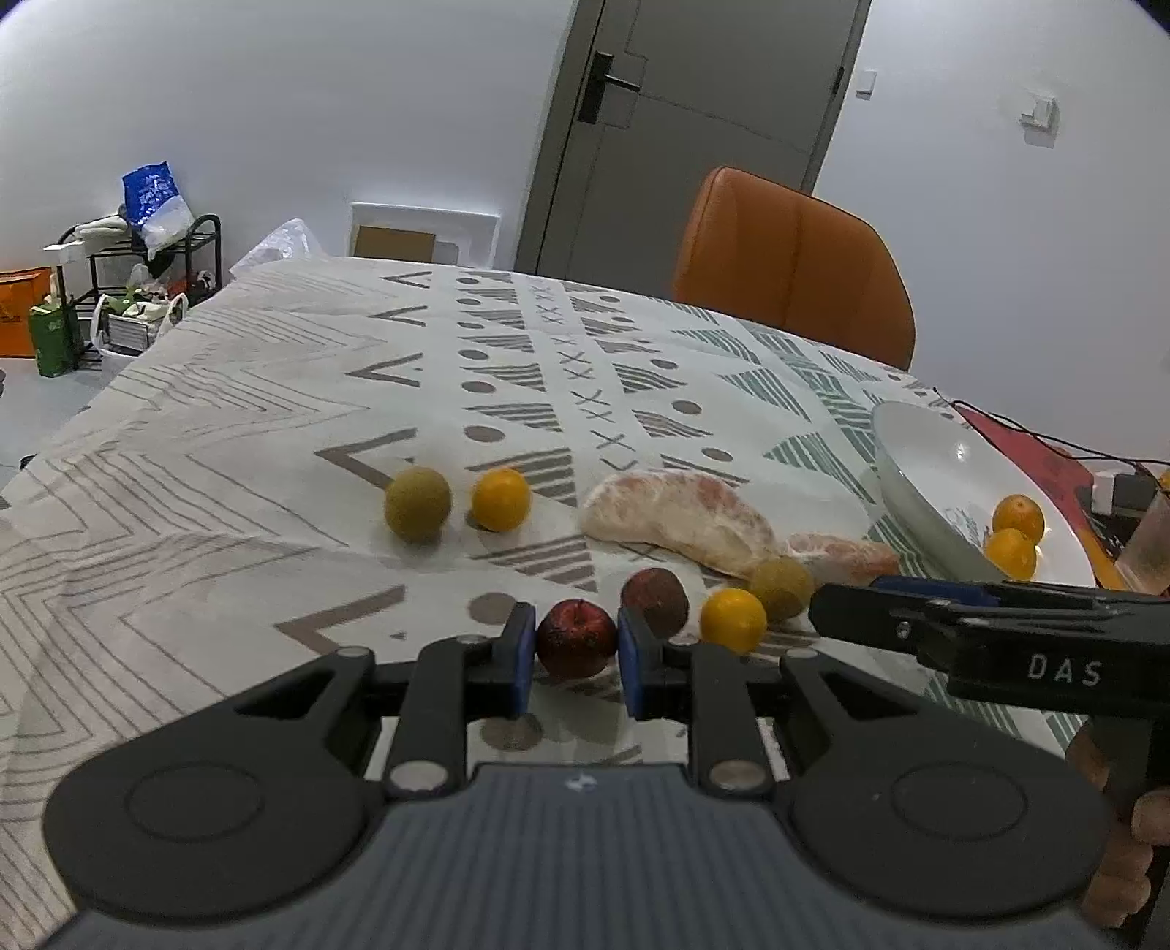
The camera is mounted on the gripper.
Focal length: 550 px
1. Seen from the camera, which is farther off, the green fruit @ x=416, y=506 or the red fruit @ x=575, y=634?
the green fruit
2. is the green fruit @ x=416, y=506 over 6 cm wide
no
